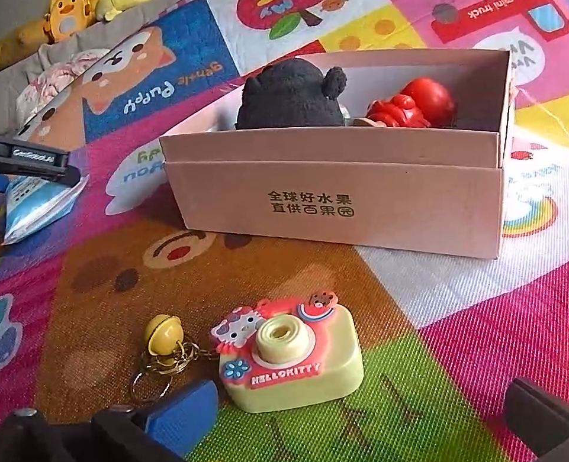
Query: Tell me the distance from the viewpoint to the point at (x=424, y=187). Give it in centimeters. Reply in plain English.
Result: I'd estimate 19.9 cm.
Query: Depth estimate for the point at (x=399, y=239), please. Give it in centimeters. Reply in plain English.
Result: Depth: 22.3 cm.
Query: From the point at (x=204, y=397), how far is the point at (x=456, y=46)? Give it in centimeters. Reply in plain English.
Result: 44.0 cm
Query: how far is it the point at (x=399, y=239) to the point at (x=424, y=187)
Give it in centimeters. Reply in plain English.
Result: Best guess: 3.5 cm.
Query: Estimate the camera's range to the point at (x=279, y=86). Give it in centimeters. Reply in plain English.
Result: Its depth is about 26.4 cm.
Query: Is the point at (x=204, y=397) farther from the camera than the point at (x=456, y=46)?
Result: No
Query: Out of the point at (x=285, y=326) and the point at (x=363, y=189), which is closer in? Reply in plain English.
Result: The point at (x=285, y=326) is nearer.
